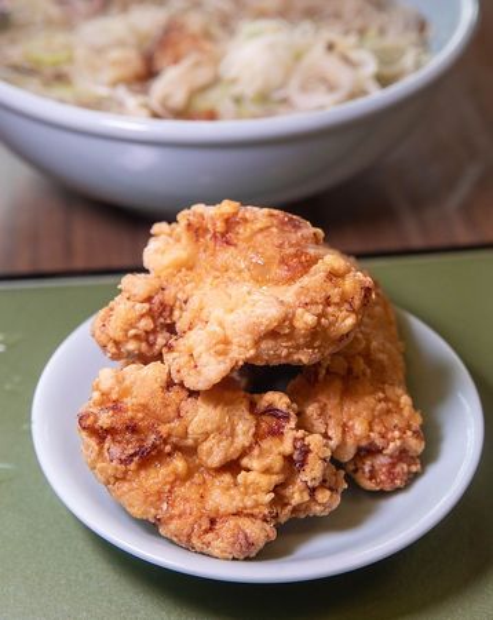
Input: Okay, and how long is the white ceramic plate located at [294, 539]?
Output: 13.6 cm.
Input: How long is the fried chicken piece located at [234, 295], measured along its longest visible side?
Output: 8.4 cm.
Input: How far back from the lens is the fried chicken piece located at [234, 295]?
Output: 41.6 cm.
